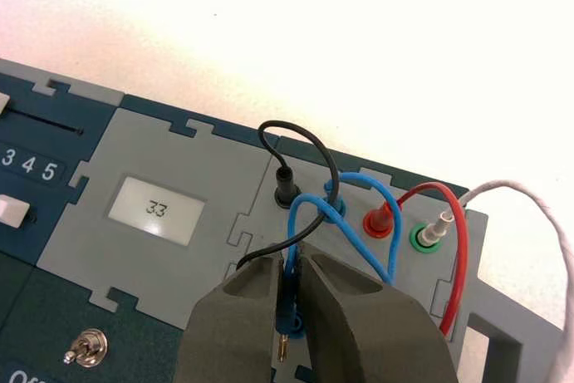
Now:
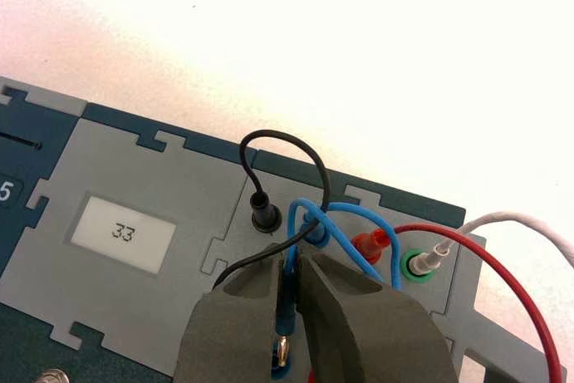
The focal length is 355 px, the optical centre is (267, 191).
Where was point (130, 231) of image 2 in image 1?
[163, 207]
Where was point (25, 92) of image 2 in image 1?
[68, 85]
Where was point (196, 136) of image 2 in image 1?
[223, 124]
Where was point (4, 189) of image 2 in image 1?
[49, 169]
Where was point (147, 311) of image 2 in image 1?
[178, 278]
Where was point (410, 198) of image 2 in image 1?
[419, 179]
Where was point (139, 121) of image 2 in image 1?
[171, 110]
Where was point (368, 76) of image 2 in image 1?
[378, 78]
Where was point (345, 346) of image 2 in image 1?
on the gripper
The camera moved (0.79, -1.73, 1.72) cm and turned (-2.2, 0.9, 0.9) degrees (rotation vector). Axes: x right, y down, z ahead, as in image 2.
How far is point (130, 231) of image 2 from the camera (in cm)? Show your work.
Same point in image 1: (163, 207)
Lens distortion: small
Corrected for the turn = (163, 207) rotated by (2.2, -0.9, -0.9) degrees = (157, 195)
Shift in y = 195 - 231 = -36 px
Pixels from centre = 195 - 191 = 4 px
Depth = (focal length × move down - pixels from centre × move ahead) / shift = (355 × (-1.73) - 4 × 1.72) / (-36) = (-614.15 - 6.88) / (-36) = -621.03 / (-36) = 17.3 cm
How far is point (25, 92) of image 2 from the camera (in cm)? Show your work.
Same point in image 1: (68, 85)
Lens distortion: small
Corrected for the turn = (68, 85) rotated by (2.2, -0.9, -0.9) degrees = (56, 72)
Shift in x = 56 - 25 = 31 px
Pixels from centre = 56 - 267 = -211 px
Depth = (focal length × move right - pixels from centre × move ahead) / shift = (355 × 0.79 - (-211) × 1.72) / 31 = (280.45 - (-362.92)) / 31 = 643.37 / 31 = 20.8 cm
